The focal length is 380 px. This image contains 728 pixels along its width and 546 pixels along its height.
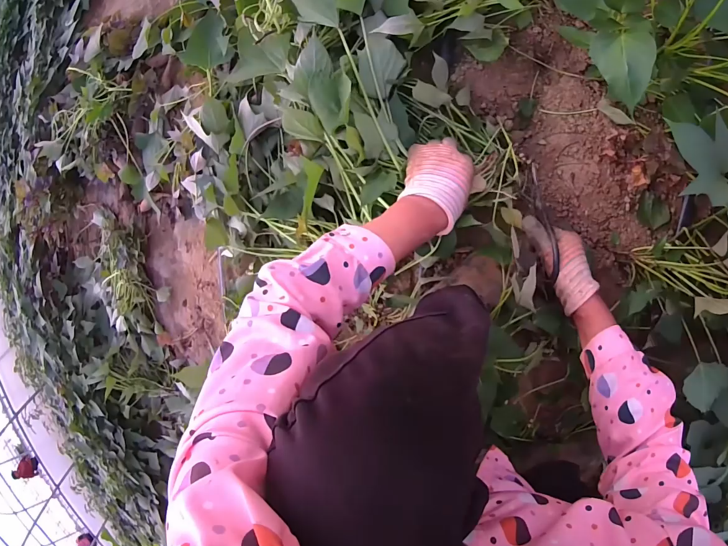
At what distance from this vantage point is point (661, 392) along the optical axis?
12.68 inches

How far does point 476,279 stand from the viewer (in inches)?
20.96

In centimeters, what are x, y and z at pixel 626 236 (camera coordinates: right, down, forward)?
(37.4, -5.5, 45.4)

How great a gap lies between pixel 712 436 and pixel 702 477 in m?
0.078

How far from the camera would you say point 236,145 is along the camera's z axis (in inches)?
23.03

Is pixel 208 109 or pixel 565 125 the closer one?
pixel 565 125

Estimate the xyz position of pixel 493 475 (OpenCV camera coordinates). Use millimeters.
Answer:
(158, 266, 426)

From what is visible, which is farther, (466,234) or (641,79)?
(466,234)

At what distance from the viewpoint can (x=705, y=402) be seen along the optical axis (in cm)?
29.8

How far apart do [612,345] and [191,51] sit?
810 mm

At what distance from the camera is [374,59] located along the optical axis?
0.456 m

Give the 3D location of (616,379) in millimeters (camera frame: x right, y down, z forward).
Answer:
(283, 124, 354)

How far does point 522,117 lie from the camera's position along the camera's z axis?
0.498 m

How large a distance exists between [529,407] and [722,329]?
0.325 metres

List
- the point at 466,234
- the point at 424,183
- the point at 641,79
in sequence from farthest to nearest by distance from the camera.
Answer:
1. the point at 466,234
2. the point at 424,183
3. the point at 641,79

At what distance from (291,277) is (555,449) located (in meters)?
0.524

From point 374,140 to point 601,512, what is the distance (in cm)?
48.1

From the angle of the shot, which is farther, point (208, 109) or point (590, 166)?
point (208, 109)

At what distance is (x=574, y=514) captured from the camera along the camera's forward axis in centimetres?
21.7

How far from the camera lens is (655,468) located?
0.871ft

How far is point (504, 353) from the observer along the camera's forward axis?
46.3 centimetres

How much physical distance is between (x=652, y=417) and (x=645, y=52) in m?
0.375

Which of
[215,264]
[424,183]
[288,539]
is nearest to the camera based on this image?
[288,539]
